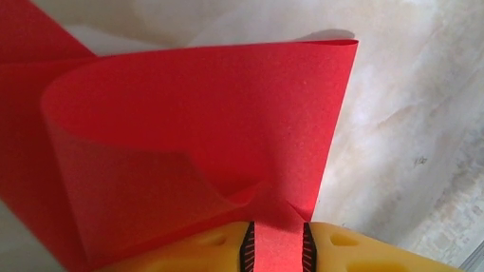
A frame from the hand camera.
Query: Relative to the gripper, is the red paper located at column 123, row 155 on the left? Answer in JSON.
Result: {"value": true}
